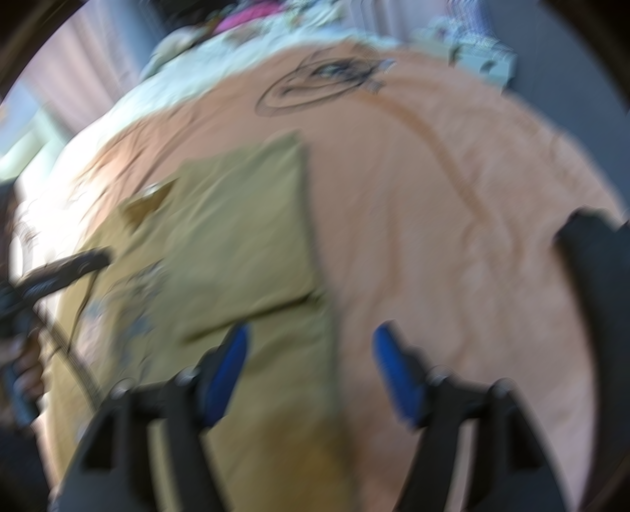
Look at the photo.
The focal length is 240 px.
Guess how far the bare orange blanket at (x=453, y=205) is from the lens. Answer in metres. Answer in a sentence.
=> Relative to the camera, the bare orange blanket at (x=453, y=205) sits at a depth of 0.192 m.
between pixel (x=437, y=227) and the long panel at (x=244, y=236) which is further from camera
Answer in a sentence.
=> Looking at pixel (x=437, y=227) and the long panel at (x=244, y=236), the one further back is the long panel at (x=244, y=236).
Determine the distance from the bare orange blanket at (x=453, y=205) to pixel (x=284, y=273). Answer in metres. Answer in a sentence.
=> The bare orange blanket at (x=453, y=205) and pixel (x=284, y=273) are 0.159 m apart.
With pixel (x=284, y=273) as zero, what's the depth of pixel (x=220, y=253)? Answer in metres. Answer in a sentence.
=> Pixel (x=220, y=253) is farther from the camera than pixel (x=284, y=273) by 0.033 m.
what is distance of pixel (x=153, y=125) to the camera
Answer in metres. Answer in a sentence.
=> Pixel (x=153, y=125) has a depth from the camera of 0.504 m.
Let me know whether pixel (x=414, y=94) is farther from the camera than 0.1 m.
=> yes
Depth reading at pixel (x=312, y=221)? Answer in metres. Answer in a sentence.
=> From where the picture was taken, pixel (x=312, y=221) is about 0.220 m away.
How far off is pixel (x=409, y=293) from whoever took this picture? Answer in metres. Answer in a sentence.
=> The distance from the camera to pixel (x=409, y=293) is 0.162 m.
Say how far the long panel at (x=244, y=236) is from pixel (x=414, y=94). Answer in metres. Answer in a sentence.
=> The long panel at (x=244, y=236) and pixel (x=414, y=94) sit about 0.334 m from each other.
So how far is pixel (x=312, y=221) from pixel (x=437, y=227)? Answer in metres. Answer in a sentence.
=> The segment joining pixel (x=312, y=221) and pixel (x=437, y=227) has a length of 0.109 m.
